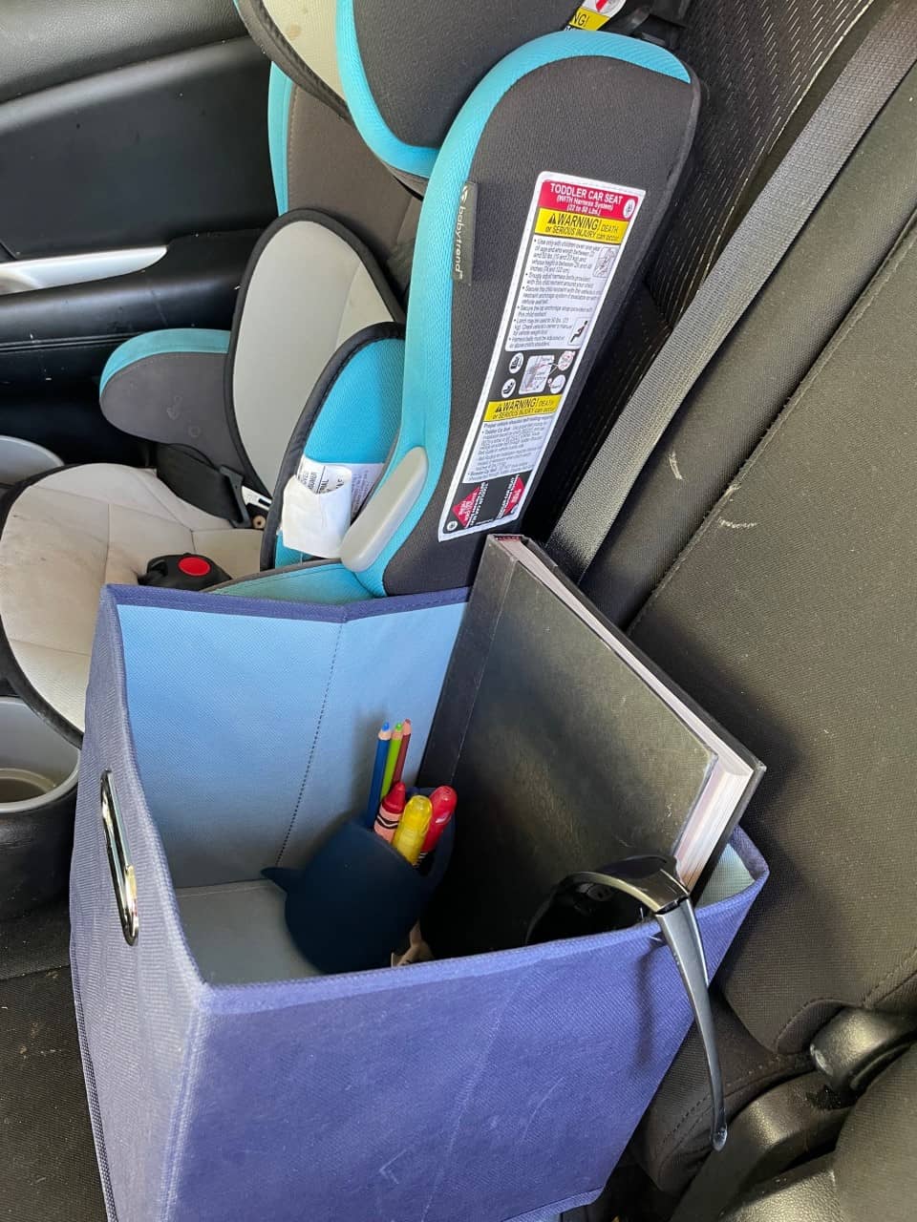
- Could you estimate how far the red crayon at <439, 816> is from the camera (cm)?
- 82.6 cm
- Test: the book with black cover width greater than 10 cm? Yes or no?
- Yes
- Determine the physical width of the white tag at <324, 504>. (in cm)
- 4.8 cm
